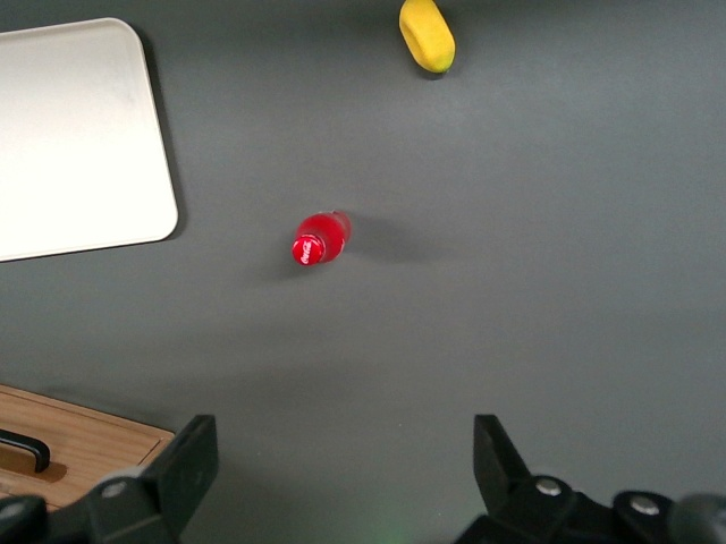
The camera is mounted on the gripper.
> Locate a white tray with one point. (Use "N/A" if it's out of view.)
column 79, row 136
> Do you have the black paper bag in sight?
No.
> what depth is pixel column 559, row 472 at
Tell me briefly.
Approximately 64.4 cm.
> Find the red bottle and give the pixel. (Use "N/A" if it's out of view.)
column 318, row 240
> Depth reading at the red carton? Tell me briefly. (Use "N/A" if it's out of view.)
N/A
